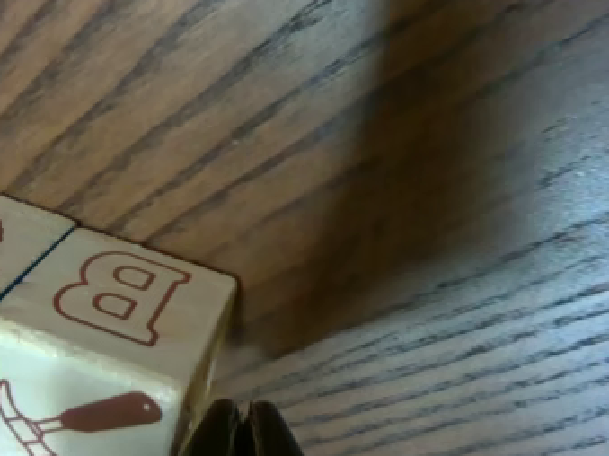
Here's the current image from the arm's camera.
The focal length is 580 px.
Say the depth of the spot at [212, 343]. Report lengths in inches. 3.4
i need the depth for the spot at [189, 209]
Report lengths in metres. 0.098
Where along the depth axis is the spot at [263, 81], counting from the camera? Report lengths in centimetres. 8.6
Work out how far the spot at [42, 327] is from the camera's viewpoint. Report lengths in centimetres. 7.5
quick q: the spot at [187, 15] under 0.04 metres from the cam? no
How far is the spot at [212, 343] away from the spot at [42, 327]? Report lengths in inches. 1.0
